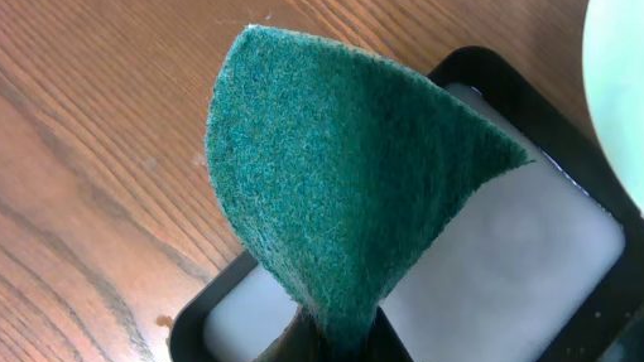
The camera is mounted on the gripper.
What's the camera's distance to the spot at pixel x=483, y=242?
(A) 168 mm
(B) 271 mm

(B)

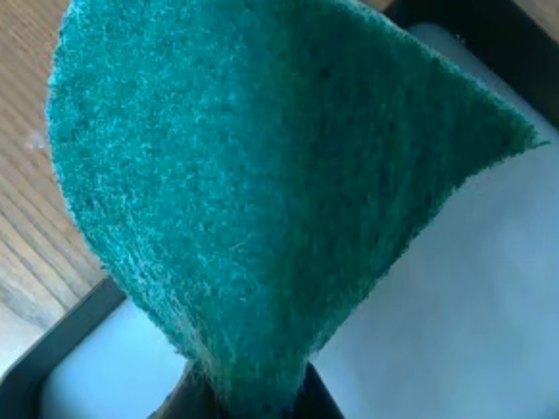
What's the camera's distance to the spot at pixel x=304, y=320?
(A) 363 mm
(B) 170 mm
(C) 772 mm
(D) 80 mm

(D)

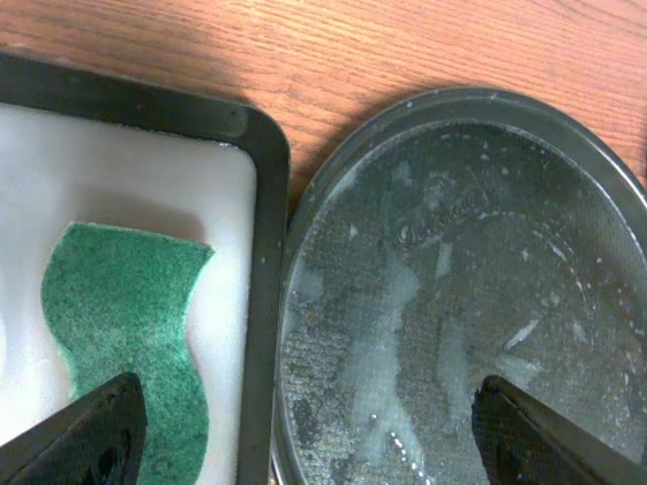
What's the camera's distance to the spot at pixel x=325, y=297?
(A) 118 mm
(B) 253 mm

(B)

